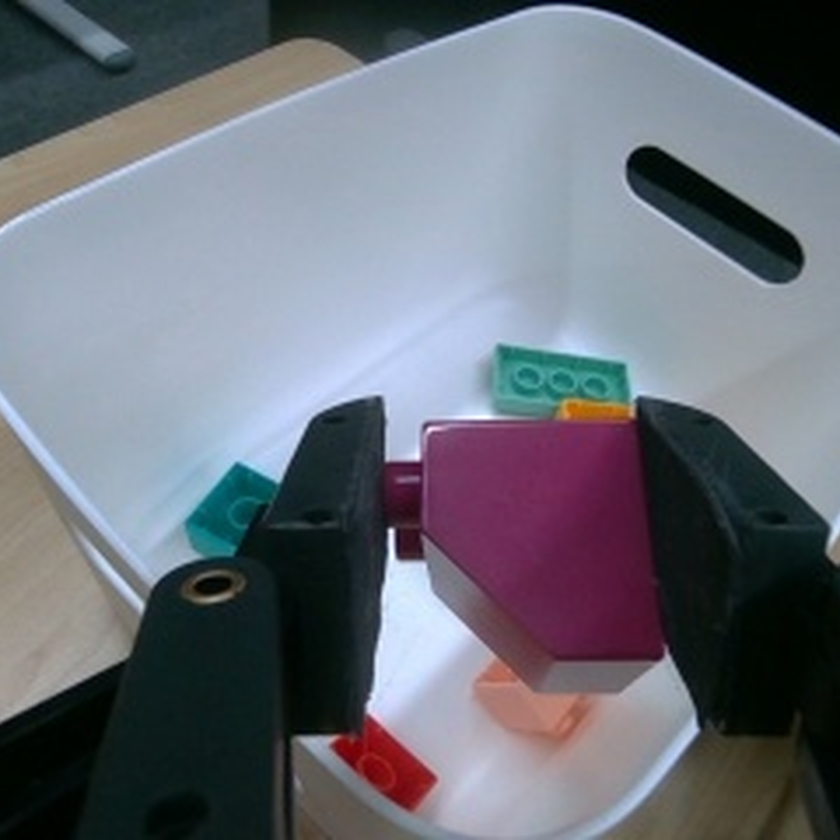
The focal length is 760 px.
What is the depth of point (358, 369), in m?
0.340
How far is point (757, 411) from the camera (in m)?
0.325
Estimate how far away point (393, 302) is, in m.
0.337
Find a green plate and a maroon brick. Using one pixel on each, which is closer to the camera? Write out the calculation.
Green plate: at (565, 379), depth ≈ 35.0 cm
Maroon brick: at (540, 533), depth ≈ 9.4 cm
Depths: 9.4 < 35.0
Closer: maroon brick
